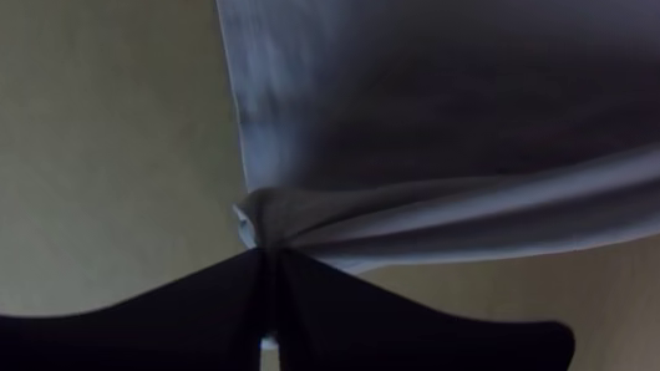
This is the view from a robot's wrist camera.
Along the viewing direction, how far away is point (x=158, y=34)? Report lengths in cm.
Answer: About 18.7 cm from the camera.
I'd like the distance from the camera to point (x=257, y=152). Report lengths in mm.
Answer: I'd say 201 mm.
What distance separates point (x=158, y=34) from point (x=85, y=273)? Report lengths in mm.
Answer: Estimated: 130 mm.
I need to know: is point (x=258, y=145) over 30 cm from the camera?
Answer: No
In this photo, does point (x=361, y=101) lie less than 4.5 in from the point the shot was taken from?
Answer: No
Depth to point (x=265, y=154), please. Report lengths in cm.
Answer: Maybe 20.1 cm.
